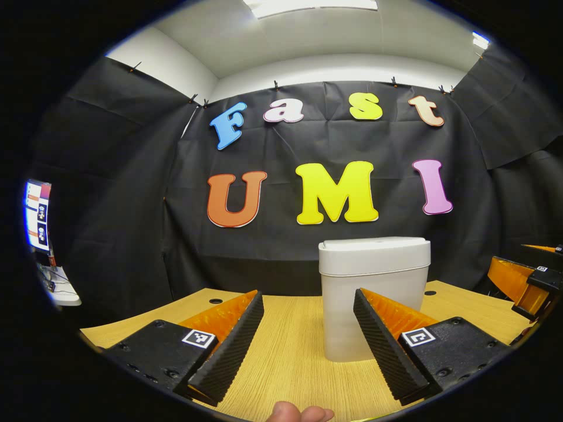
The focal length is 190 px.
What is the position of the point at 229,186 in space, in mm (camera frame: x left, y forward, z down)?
(243, 842, -127)

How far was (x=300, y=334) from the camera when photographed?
1.231ft

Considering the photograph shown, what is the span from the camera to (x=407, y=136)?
0.690 m

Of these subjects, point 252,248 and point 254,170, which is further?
point 254,170

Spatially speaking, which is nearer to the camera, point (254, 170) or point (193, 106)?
point (254, 170)

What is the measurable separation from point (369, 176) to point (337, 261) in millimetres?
613

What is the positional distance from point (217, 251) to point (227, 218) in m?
0.168

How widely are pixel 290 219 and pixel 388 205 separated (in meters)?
0.414

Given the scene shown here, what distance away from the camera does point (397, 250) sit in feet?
0.731

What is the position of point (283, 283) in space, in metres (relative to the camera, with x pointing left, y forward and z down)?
(0.000, 0.673, 0.318)

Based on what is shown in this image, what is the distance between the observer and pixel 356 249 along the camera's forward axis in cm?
23.7

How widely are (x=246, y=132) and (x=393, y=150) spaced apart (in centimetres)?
74.2

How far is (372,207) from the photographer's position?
698 mm

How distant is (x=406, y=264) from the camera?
217mm

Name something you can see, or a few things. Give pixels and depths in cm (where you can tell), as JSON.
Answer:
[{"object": "lit monitor", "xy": [37, 214]}, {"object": "ceiling light panel", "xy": [312, 2]}, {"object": "white garbage bin", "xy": [383, 269], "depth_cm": 22.3}, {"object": "light wood-grain desk", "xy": [290, 351], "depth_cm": 30.1}]

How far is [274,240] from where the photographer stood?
731 mm

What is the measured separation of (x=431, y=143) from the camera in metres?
0.639
